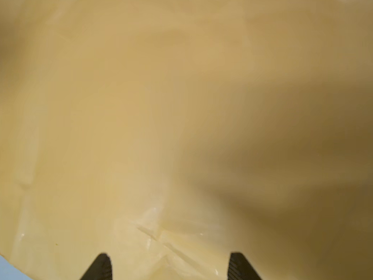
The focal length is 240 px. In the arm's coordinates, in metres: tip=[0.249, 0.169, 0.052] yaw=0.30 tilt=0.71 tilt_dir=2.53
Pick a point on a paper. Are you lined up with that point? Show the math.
Paper: at (153, 88)
Spot straight below the gripper: (205, 230)
Error right in the picture ≈ -0.033 m
Error up in the picture ≈ 0.080 m
Picture right, in the arm's axes = (cos(yaw), sin(yaw)) = (cos(0.30), sin(0.30)) = (0.955, 0.296)
Picture up, in the arm's axes = (-sin(yaw), cos(yaw)) = (-0.296, 0.955)
Move = error right · picture right + error up · picture up = -0.033 · (0.955, 0.296) + 0.080 · (-0.296, 0.955) = (-0.055, 0.067) m
Target = tip + move = (0.249, 0.169) + (-0.055, 0.067) = (0.194, 0.236) m
Length of the move = √((-0.055)² + 0.067²) = 0.087 m
Lined up (within 0.02 m)? 0.087 ≥ 0.02, so no
